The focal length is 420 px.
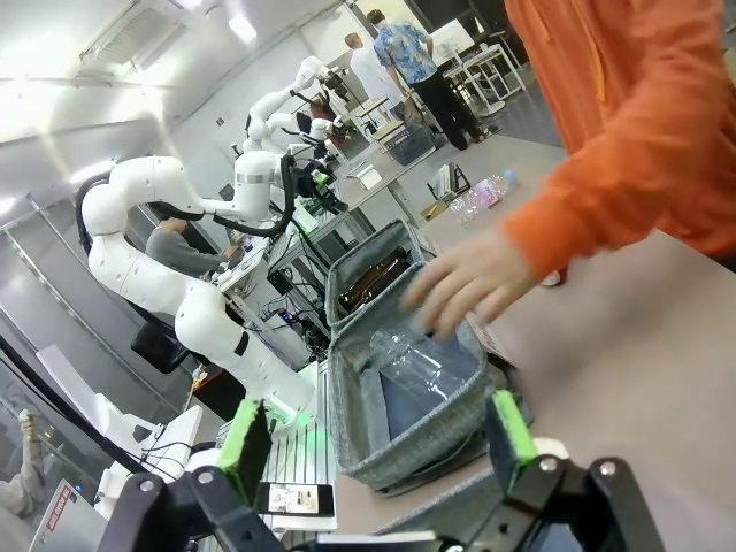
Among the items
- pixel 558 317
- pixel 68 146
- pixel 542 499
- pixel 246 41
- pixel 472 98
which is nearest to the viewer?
pixel 542 499

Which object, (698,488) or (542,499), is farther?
(698,488)

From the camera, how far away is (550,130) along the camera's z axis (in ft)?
10.362

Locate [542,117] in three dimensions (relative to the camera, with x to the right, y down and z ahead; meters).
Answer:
(1.656, -1.620, 3.505)

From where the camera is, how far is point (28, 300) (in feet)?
8.924

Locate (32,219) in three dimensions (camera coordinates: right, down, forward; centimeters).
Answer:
(-326.7, -66.3, 304.7)

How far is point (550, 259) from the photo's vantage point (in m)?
0.374

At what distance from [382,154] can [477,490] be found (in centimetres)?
237.6

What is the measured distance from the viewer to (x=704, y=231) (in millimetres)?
512

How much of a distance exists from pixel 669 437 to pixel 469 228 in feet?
2.125

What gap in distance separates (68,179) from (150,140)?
1.274m

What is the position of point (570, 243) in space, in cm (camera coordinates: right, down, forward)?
(19.6, -4.3, 36.9)

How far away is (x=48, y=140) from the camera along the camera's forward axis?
2747 millimetres

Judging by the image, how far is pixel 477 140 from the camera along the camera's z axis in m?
4.294

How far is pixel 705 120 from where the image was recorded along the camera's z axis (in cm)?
29.3

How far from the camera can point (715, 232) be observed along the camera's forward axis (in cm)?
49.7

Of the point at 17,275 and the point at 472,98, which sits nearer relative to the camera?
the point at 17,275

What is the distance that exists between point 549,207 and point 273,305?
2.289m

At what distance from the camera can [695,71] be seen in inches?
11.28

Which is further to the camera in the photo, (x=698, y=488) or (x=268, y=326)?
(x=268, y=326)

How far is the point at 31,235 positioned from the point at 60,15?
2255 mm

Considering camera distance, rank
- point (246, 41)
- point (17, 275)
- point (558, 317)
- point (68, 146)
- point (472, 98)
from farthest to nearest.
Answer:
point (472, 98)
point (246, 41)
point (68, 146)
point (17, 275)
point (558, 317)

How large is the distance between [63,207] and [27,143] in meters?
1.163
